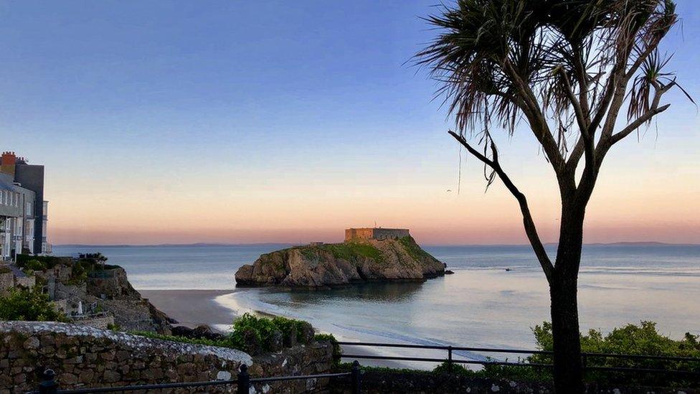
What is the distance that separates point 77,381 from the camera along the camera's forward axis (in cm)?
740

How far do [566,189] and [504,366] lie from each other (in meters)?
4.44

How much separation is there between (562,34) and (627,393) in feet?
20.1

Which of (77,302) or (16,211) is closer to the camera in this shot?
(77,302)

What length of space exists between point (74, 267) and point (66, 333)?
35.4 m

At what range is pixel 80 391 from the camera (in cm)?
390

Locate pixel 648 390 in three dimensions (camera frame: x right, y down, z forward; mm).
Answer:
(5041, 3268, 8773)

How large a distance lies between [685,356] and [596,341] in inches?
78.4

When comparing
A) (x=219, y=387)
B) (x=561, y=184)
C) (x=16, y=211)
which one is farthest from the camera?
(x=16, y=211)

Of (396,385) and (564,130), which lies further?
(396,385)

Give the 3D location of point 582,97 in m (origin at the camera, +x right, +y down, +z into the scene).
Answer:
(3.19, -1.36, 7.12)

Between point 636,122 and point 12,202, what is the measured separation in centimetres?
5428

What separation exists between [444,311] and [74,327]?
51.4 meters

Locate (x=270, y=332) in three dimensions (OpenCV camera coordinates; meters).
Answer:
(-1.42, 2.43, 9.33)

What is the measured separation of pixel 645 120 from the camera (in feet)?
22.9

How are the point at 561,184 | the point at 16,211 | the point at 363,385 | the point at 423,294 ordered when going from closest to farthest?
1. the point at 561,184
2. the point at 363,385
3. the point at 16,211
4. the point at 423,294

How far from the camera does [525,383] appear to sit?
365 inches

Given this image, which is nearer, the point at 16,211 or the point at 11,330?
the point at 11,330

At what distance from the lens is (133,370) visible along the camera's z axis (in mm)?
7703

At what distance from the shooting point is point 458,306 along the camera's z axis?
60.6 metres

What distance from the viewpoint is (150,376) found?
7766 millimetres

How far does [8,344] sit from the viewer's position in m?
7.12

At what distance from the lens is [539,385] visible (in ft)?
30.2
